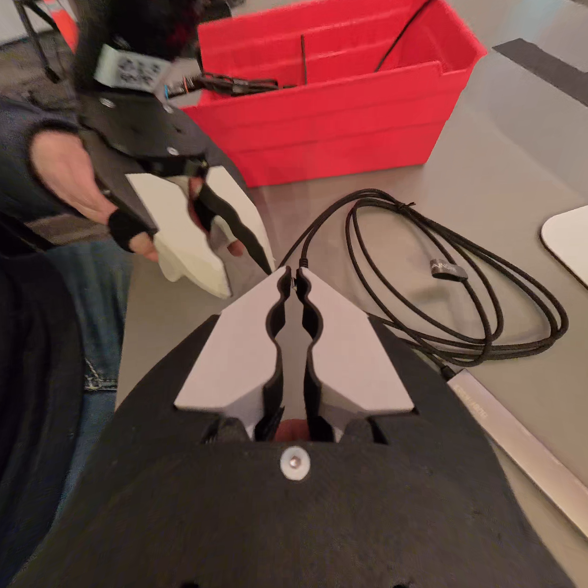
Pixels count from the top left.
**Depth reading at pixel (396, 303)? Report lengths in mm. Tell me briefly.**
Pixel (396, 303) sits about 219 mm away.

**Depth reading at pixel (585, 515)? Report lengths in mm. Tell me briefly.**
Pixel (585, 515) sits about 143 mm away.

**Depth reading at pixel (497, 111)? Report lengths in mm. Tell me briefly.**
Pixel (497, 111) sits about 317 mm away.

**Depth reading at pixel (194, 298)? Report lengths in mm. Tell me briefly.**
Pixel (194, 298) sits about 252 mm away.

